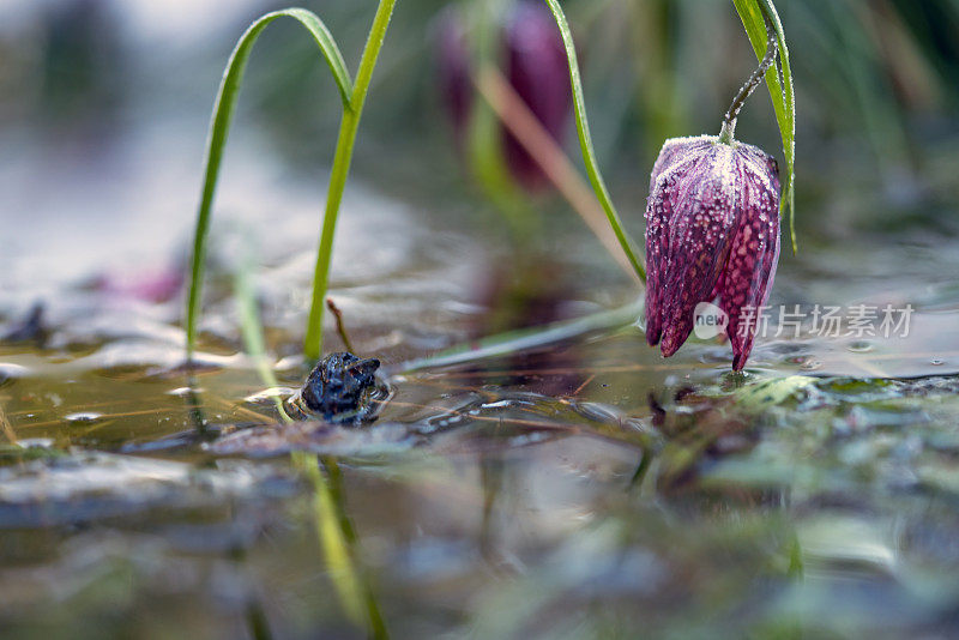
- Give me a length estimate for the flower petal @ (751, 253). [mm] Format: JSON
- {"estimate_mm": 36}
- With the gripper opened to 10 millimetres, will the drooping bell-shaped flower @ (713, 230) fit between the fingers? Format: JSON
- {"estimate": false}
- How much is the width of the submerged debris? [mm] Format: JSON
- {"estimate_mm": 12}
